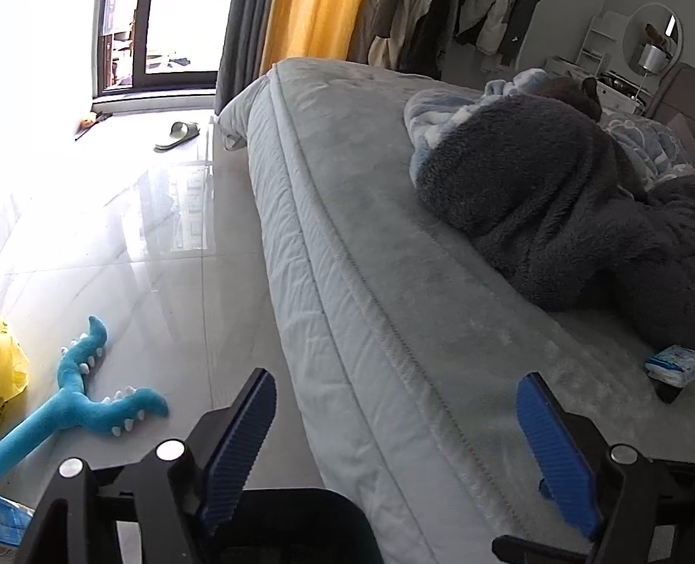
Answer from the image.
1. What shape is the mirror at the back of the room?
Round or oval
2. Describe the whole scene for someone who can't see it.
A bedroom is seen from behind an open two-jawed gripper, with a large grey bed and a heap of fluffy dark blankets on it. To the left is a shiny tiled floor with a blue plush item and a slipper, and bright light comes in through a glass door. Clothes hang at the back, near grey and yellow curtains and a mirror.
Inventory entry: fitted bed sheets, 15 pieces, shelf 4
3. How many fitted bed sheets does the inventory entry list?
15 pieces
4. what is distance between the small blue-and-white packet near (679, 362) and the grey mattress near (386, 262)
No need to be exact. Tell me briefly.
About 32 centimetres, straight-line.
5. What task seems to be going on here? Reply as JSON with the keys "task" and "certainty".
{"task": "possibly tidying a bedroom, with the gripper open and holding nothing", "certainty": "low"}
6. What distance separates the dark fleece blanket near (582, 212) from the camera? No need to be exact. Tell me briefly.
Approximately 28 centimetres.
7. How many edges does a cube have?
A cube has 12 edges.
